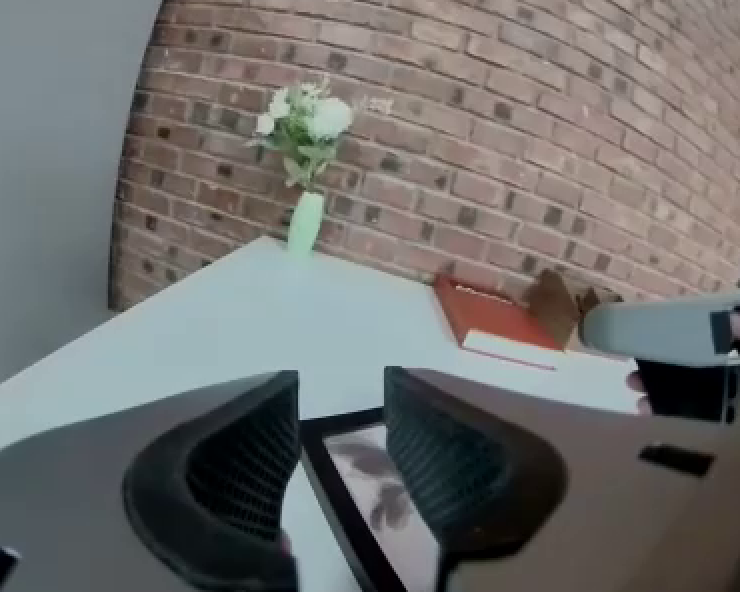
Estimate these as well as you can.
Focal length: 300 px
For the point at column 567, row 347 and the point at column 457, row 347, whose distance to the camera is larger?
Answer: the point at column 567, row 347
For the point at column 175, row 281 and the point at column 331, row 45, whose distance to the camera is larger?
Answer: the point at column 175, row 281
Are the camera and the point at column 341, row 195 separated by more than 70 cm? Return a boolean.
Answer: false
